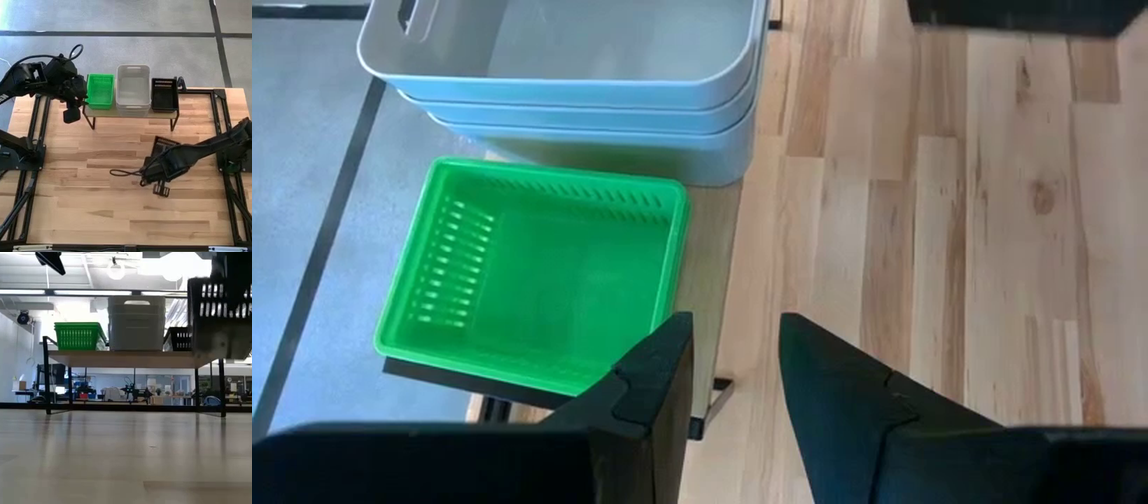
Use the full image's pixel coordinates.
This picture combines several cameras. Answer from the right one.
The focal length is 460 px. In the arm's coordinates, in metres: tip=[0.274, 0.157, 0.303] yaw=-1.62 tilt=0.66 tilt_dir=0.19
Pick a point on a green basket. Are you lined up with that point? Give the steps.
Green basket: pixel (532, 273)
Going straight down, the gripper lands at: (779, 376)
Error right in the picture ≈ -0.156 m
Error up in the picture ≈ 0.063 m
Picture right, in the arm's axes = (cos(yaw), sin(yaw)) = (cos(-1.62), sin(-1.62)) = (-0.049, -0.999)
Picture up, in the arm's axes = (-sin(yaw), cos(yaw)) = (0.999, -0.049)
Move = error right * picture right + error up * picture up = -0.156 * (-0.049, -0.999) + 0.063 * (0.999, -0.049) = (0.071, 0.153) m
New position = tip + move = (0.274, 0.157) + (0.071, 0.153) = (0.345, 0.310) m
Distance to move = sqrt(0.071^2 + 0.153^2) = 0.169 m
Lined up (within 0.02 m)? 0.169 >= 0.02, so no
